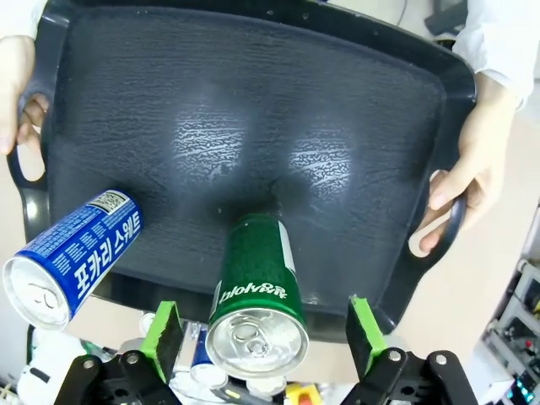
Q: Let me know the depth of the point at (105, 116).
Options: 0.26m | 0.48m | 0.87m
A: 0.26m
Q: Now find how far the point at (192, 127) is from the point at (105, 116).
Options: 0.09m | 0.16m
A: 0.09m
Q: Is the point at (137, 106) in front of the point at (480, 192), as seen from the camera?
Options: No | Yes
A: No
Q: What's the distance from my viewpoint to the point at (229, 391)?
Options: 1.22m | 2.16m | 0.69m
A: 0.69m
